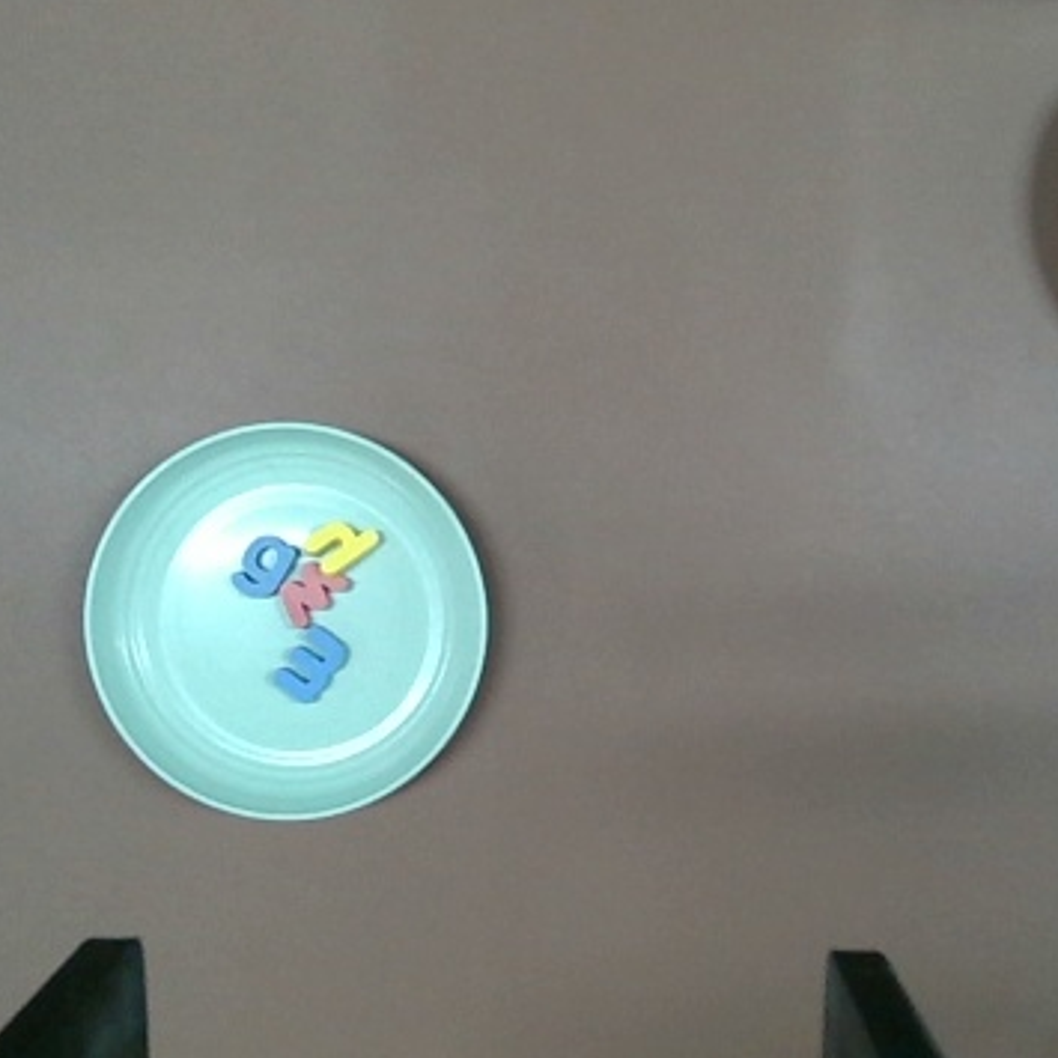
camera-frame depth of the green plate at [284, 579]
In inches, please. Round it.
Roughly 23 in.
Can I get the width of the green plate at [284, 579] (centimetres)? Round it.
20 cm, roughly.
